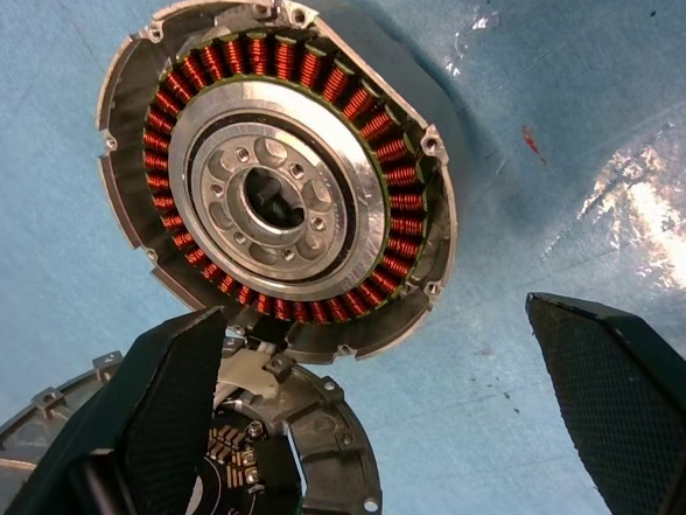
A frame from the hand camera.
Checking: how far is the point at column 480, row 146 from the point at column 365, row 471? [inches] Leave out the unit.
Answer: 3.3
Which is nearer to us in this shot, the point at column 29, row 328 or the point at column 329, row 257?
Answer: point at column 329, row 257
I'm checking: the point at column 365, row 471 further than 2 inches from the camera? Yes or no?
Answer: yes
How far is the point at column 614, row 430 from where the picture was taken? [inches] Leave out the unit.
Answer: 2.9
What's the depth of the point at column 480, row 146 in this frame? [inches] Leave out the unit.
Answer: 4.5
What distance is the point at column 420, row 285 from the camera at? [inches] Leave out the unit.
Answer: 4.6
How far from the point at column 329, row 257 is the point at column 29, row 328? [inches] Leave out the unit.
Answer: 10.0
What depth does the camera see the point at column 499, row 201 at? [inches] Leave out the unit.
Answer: 4.7
